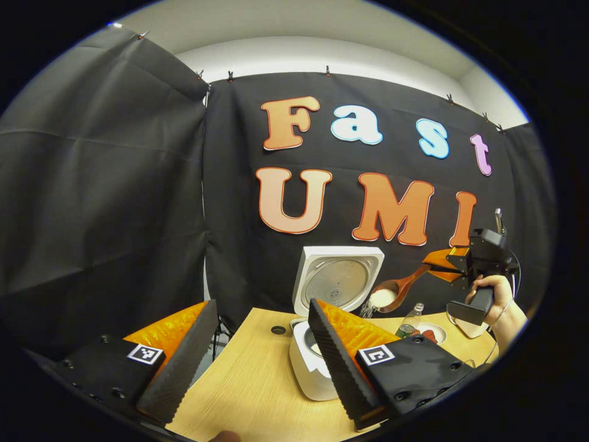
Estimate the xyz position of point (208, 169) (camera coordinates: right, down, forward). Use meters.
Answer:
(-0.410, -0.291, 0.859)

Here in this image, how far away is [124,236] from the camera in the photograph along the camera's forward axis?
0.443m

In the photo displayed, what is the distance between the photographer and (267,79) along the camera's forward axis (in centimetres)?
78.6

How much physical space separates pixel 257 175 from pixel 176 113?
0.513m

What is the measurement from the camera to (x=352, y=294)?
0.504 m

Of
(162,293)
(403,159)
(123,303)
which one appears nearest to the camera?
(123,303)

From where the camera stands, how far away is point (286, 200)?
0.817 meters

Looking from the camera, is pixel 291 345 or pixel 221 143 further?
pixel 221 143

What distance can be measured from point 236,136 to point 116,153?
0.583 m

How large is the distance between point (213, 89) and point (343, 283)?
1239 mm

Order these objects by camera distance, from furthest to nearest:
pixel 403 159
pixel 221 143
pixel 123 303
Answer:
1. pixel 221 143
2. pixel 403 159
3. pixel 123 303

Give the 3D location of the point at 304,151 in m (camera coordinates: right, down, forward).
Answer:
(0.048, -0.335, 0.789)

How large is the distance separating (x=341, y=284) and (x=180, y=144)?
86.0 centimetres

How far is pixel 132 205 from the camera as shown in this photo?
1.555 ft

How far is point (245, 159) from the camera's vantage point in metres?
0.860

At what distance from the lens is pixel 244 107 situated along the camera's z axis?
81.6 cm

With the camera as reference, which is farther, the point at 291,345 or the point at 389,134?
the point at 389,134

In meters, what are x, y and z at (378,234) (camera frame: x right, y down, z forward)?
(0.347, 0.063, 0.756)

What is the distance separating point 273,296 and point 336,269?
58.0 cm

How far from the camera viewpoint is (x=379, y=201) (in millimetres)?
742

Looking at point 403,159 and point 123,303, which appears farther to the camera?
point 403,159

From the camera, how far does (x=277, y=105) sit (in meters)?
0.792

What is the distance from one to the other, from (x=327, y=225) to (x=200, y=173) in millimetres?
658
